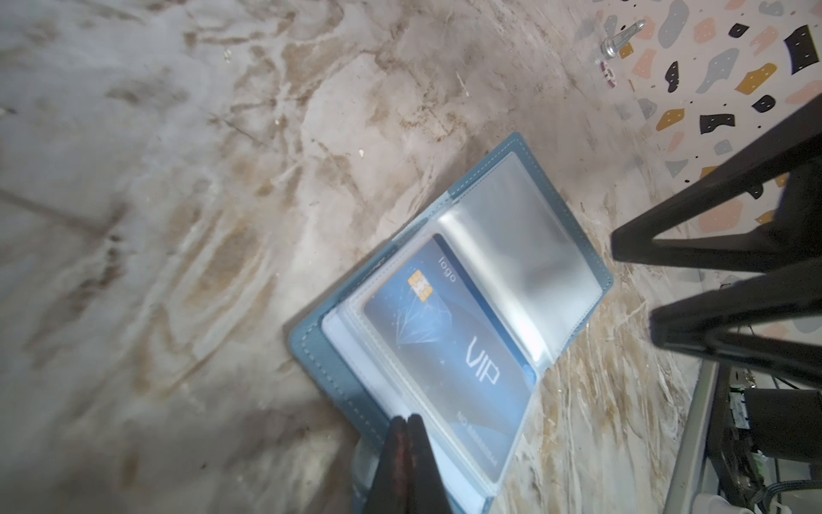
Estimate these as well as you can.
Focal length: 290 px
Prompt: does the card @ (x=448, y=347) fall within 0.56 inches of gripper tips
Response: no

